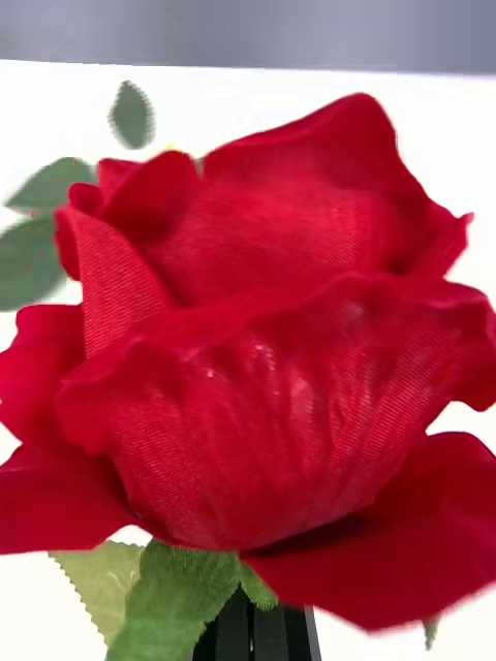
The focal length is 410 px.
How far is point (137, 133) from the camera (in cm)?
22.9
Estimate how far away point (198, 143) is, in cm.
23.7
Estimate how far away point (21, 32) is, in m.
0.23
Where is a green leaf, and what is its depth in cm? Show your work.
Position in the image: (131, 116)
Endpoints: (110, 114), (152, 114)
Span in pixels = 152 - 110 = 42 px
Physical span ≈ 2.4 cm
Distance = focal length · physical span / span in pixels = 410 · 2.4 / 42 = 23.4 cm
